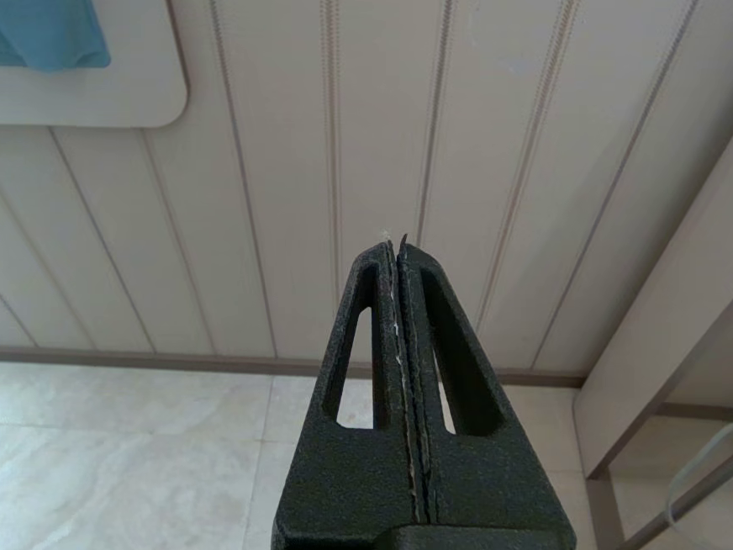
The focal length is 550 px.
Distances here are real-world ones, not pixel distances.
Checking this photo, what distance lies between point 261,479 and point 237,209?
0.51 m

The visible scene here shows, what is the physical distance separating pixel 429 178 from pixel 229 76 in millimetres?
244

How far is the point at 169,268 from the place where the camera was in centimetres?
80.5

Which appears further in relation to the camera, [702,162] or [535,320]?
[535,320]

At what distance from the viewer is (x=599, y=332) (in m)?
0.87

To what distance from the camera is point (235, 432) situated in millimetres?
1007

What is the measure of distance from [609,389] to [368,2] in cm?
67.6

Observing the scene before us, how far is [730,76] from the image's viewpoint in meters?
0.52

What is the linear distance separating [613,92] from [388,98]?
0.22 m

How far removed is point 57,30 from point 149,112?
117mm

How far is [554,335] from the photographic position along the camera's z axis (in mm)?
888

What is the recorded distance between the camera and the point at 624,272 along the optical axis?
2.474 feet

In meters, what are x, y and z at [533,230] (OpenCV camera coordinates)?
(0.208, -0.056, 0.693)

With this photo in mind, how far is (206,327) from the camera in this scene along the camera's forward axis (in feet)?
3.07

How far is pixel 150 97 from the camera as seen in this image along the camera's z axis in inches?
22.01

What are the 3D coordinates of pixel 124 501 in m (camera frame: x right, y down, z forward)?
(-0.424, 0.396, 0.931)

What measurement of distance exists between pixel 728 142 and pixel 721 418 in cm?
69.8

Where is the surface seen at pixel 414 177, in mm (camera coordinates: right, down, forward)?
(55, -112, 636)

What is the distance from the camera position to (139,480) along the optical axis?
37.56 inches

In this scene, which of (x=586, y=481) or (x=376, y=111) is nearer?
(x=376, y=111)

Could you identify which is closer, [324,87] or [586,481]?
[324,87]
